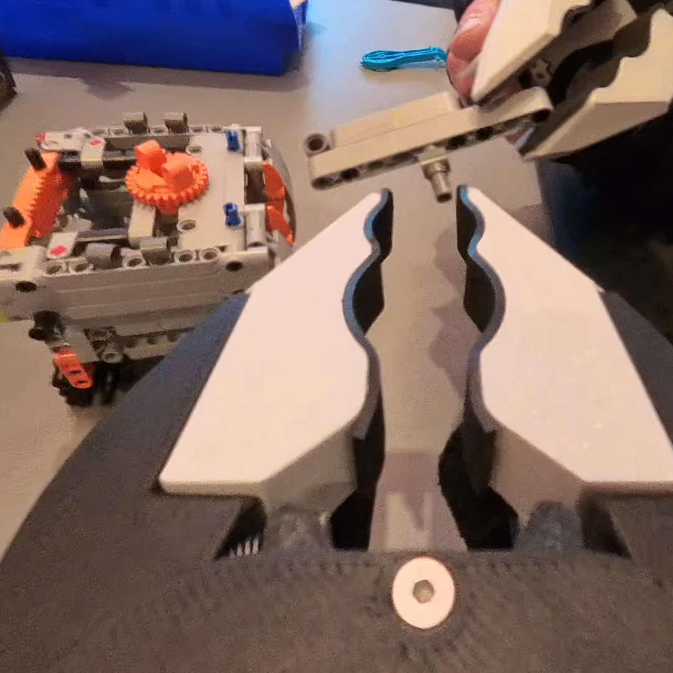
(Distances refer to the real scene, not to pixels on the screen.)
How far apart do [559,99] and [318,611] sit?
0.20 m

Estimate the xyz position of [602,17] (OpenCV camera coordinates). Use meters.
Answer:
(0.104, -0.124, 0.161)

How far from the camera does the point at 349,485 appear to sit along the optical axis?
79 mm

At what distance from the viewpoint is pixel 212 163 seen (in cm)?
21.7

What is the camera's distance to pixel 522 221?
337mm

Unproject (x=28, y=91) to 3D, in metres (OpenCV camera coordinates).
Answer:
(-0.234, -0.196, 0.411)

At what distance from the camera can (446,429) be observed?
254 millimetres

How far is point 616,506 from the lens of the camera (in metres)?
0.06

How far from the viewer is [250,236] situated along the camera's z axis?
19.4 centimetres

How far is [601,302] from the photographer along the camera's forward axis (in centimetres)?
8.4

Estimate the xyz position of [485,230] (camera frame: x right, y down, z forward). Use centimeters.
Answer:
(3.4, -2.4, 10.6)

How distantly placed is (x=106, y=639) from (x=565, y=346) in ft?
0.22

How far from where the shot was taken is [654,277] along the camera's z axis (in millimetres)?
282

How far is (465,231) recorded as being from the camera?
11.8 cm
